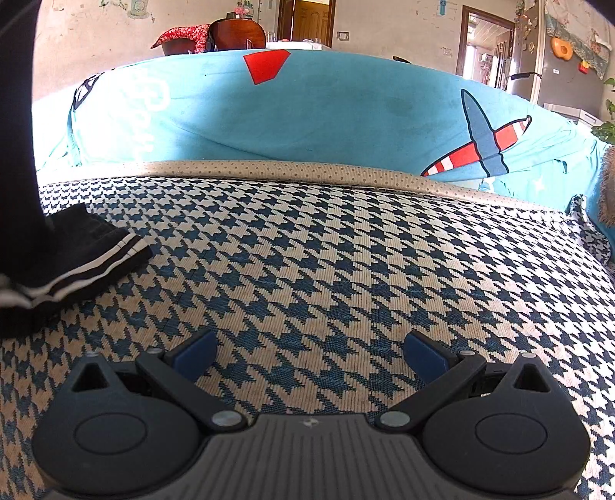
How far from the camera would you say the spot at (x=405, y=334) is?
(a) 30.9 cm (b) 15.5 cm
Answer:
(b) 15.5 cm
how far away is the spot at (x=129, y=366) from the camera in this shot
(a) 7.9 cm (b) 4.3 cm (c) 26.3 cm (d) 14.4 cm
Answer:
(a) 7.9 cm
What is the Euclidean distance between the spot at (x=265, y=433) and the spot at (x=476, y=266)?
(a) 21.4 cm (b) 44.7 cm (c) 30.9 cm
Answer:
(a) 21.4 cm
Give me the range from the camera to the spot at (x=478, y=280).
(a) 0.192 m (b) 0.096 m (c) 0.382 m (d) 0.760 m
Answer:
(a) 0.192 m
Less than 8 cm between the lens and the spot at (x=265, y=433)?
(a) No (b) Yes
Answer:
(b) Yes
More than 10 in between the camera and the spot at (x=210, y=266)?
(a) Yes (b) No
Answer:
(b) No
